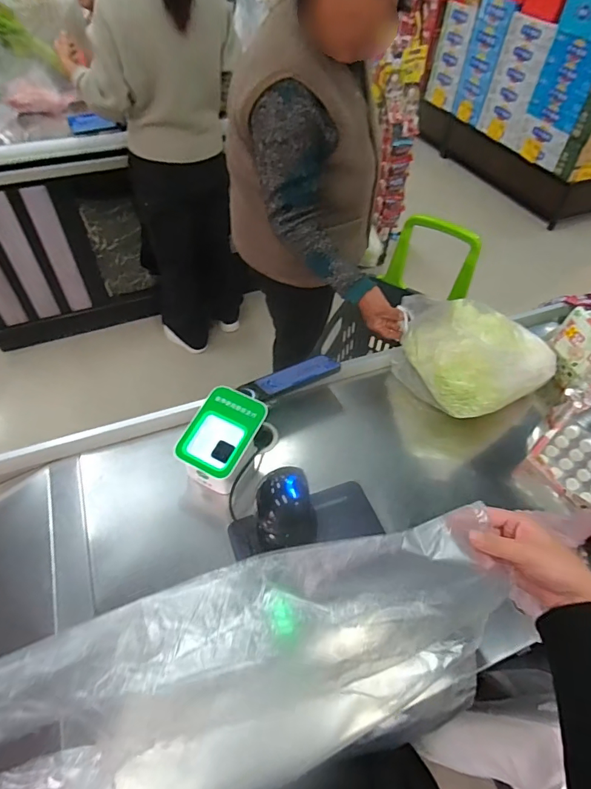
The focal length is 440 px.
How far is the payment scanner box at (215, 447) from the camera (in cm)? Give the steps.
Endpoints: (243, 392), (198, 480)
Real size ≈ 16.5 cm
Size in the image = sqrt((243 - 198)^2 + (480 - 392)^2) = 99 px
Distance from the camera = focal length * real size / size in the image = 440 * 16.5 / 99 = 73.3 cm
